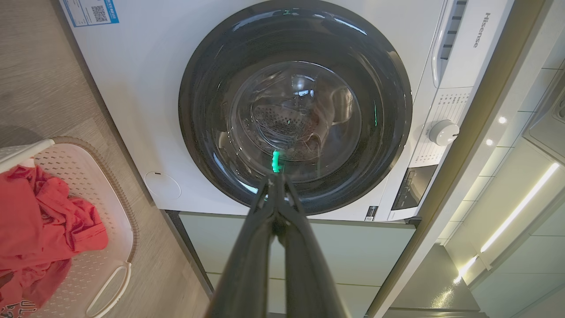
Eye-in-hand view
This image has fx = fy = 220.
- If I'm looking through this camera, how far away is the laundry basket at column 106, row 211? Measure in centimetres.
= 42.7
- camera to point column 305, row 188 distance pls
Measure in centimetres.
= 55.1
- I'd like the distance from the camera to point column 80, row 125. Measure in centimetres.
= 47.2
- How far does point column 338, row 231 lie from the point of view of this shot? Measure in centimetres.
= 68.0
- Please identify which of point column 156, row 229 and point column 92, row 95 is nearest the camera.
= point column 92, row 95
